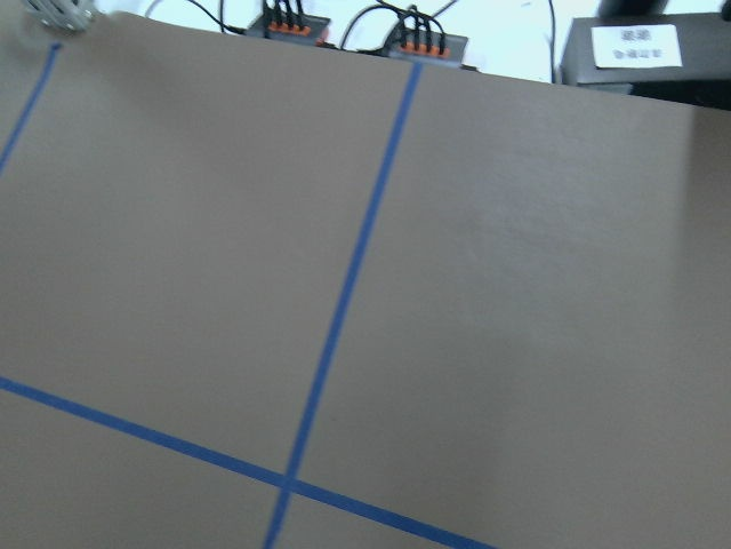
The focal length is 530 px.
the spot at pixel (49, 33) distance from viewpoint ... 59.4 cm
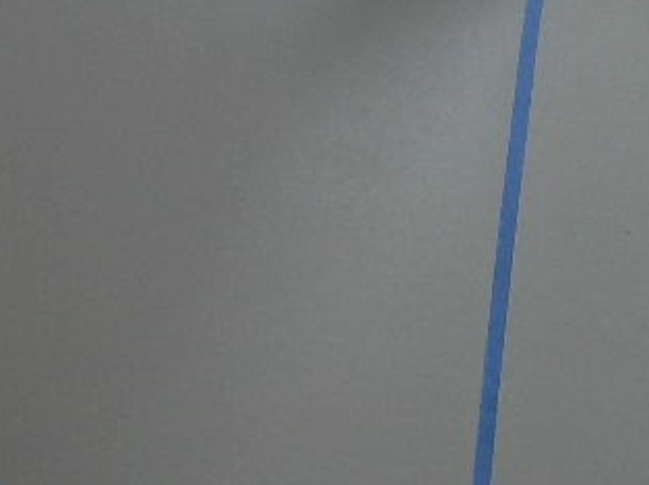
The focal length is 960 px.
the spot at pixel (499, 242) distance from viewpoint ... 49.7 cm
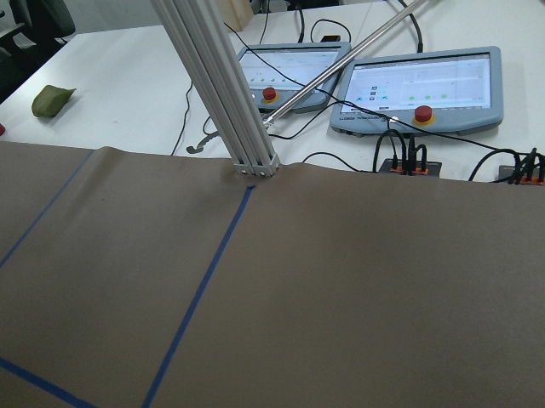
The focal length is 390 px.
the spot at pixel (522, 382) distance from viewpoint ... 35.5 cm
